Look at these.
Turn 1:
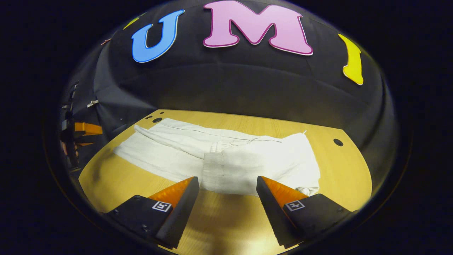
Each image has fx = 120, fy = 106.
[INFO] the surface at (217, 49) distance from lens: 30 cm
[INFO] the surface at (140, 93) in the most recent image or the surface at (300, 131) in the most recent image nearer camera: the surface at (300, 131) in the most recent image
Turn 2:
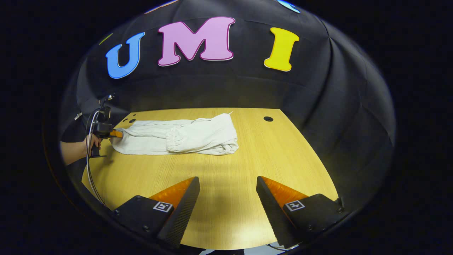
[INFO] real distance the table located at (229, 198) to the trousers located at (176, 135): 30 cm
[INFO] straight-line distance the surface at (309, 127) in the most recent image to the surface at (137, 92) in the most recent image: 121 cm
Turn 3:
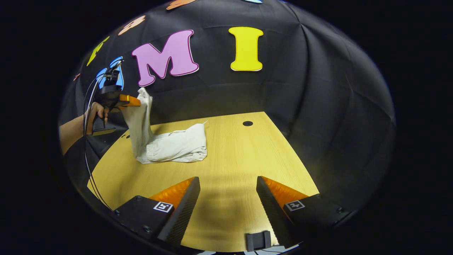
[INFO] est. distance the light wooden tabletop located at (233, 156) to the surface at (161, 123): 58 cm
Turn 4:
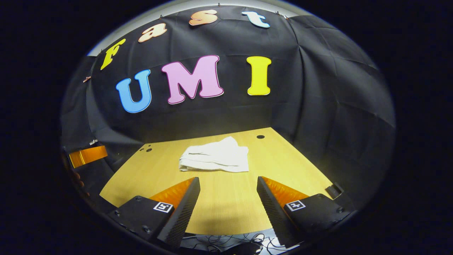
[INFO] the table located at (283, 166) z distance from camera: 46 cm
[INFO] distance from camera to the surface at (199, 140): 83 cm
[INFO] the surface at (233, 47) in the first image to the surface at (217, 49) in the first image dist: 6 cm
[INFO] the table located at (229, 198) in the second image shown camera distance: 26 cm
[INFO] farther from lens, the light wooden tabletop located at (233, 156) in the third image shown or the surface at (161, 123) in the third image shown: the surface at (161, 123) in the third image shown
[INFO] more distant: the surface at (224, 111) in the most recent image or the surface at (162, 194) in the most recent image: the surface at (224, 111) in the most recent image
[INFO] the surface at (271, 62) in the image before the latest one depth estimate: 48 cm
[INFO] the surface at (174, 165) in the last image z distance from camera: 56 cm
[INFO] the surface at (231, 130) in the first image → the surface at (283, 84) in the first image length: 27 cm
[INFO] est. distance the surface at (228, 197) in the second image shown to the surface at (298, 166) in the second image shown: 27 cm
